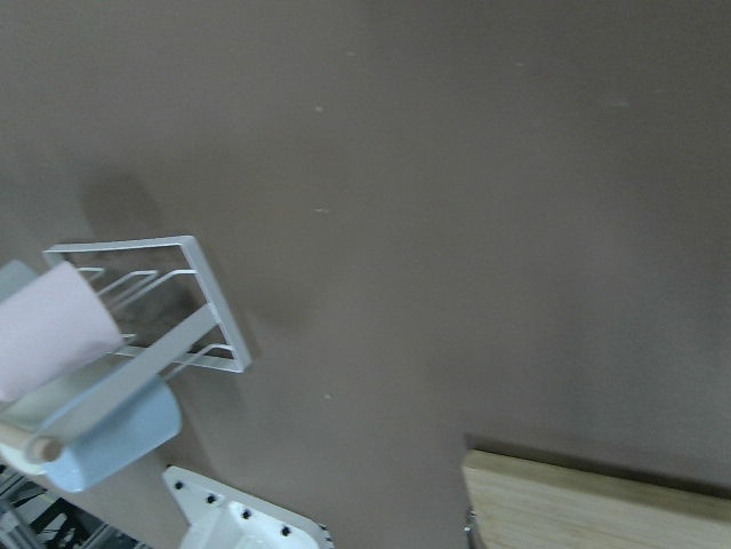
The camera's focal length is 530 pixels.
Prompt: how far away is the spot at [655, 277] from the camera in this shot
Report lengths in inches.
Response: 10.2 in.

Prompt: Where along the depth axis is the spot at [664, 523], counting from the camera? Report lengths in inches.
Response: 12.5 in.

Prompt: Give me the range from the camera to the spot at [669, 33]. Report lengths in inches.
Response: 8.2 in.

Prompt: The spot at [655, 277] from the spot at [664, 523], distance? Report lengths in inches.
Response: 6.4 in.

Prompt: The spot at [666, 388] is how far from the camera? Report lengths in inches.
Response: 11.4 in.

